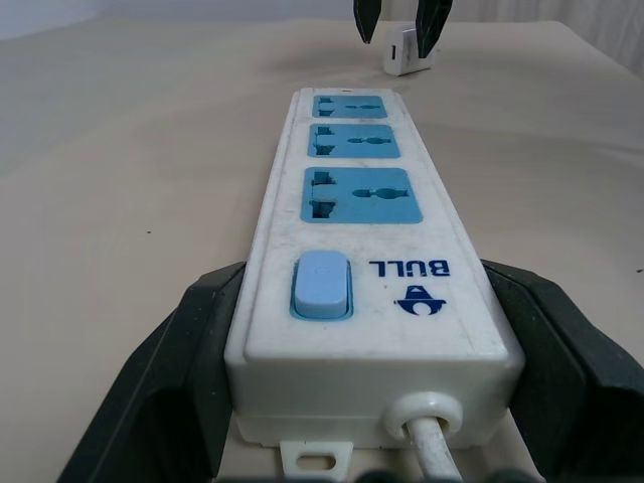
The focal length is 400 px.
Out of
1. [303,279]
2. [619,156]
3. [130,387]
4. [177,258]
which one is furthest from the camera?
[619,156]

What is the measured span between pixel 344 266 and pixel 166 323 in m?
0.037

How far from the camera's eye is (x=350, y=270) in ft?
0.292

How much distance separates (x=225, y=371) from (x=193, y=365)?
14 mm

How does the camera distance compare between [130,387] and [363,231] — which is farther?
[363,231]

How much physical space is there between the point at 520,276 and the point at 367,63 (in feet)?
1.177

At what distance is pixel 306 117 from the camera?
0.582 feet

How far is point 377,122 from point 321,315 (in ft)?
0.377

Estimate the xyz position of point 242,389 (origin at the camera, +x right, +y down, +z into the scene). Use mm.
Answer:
(-15, 28, 75)

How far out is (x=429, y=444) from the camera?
7.4 cm

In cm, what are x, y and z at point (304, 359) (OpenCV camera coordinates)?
(-0.3, 2.1, 7.1)

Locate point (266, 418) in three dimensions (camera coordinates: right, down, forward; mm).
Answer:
(-11, 36, 81)

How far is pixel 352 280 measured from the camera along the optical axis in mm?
87

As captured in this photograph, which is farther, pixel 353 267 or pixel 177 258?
pixel 177 258

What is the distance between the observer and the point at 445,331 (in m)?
0.075

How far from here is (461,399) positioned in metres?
0.077

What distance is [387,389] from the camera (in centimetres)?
7.5

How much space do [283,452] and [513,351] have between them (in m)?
0.053

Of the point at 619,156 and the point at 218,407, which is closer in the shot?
the point at 218,407

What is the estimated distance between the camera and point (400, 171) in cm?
13.0

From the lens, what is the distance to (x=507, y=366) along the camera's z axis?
2.80 inches

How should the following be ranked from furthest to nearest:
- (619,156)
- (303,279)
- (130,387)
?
(619,156)
(303,279)
(130,387)
